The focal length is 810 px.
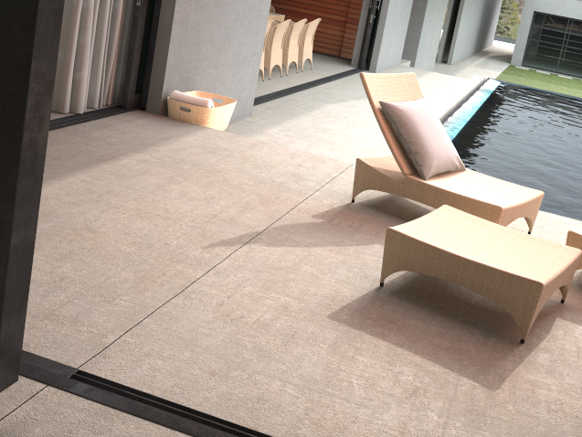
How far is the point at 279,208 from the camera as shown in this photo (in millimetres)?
4815

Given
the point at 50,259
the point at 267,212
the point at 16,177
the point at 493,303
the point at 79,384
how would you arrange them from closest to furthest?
the point at 16,177
the point at 79,384
the point at 50,259
the point at 493,303
the point at 267,212

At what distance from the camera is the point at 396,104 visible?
5.03 metres

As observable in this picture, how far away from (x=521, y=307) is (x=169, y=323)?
1513 mm

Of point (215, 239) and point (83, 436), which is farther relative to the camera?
point (215, 239)

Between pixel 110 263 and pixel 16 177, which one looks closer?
pixel 16 177

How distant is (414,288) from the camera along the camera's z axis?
13.1ft

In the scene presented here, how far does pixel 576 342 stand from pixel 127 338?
201 cm

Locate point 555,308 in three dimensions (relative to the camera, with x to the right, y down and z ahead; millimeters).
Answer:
(1325, 448, 4059)

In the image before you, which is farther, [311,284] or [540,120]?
[540,120]

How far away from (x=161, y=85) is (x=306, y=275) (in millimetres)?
3179

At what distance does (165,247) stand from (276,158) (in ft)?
6.97

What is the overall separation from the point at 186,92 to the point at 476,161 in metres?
3.33

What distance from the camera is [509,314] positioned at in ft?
12.8

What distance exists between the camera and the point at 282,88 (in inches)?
421

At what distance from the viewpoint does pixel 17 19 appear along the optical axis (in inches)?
86.8

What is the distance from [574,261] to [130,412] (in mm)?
2346

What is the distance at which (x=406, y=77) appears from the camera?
5.44 meters

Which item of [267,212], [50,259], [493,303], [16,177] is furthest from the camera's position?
[267,212]

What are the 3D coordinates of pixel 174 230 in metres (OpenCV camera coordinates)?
(-0.59, 0.06, 4.18)

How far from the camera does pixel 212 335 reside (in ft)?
10.4

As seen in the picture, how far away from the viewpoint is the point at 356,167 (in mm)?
5129

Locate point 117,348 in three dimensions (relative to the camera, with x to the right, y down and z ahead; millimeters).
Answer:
(-613, 455, 2976)
